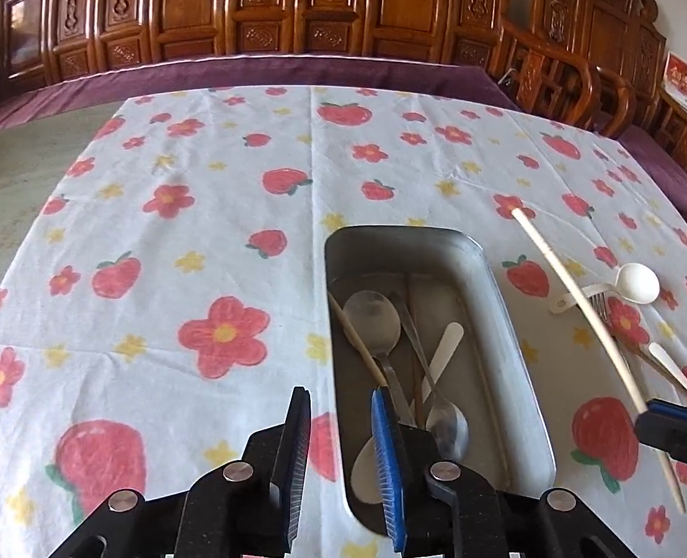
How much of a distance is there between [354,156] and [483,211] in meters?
0.164

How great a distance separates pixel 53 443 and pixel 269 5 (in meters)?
1.250

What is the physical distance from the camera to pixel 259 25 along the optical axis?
1005mm

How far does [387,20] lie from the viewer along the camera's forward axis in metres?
1.023

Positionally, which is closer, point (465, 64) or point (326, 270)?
point (326, 270)

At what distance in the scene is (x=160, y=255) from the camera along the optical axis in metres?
0.318

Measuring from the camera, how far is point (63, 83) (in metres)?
0.956

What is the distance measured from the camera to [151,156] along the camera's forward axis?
424mm

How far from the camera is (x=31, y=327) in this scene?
0.253 meters

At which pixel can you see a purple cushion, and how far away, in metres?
[219, 75], 0.901 metres

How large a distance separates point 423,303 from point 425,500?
0.786 feet

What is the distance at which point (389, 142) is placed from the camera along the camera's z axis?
476 millimetres

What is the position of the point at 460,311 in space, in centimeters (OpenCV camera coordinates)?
(9.7, 2.6, 30.5)

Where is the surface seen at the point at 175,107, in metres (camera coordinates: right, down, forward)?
(-0.264, -0.276, 0.520)

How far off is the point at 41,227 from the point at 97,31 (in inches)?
44.03

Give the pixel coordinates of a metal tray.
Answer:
[514, 329]

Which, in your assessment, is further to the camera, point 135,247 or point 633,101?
point 633,101

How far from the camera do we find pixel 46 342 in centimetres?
24.7

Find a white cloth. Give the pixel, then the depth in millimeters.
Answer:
(195,230), 342 millimeters

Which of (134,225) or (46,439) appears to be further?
(134,225)
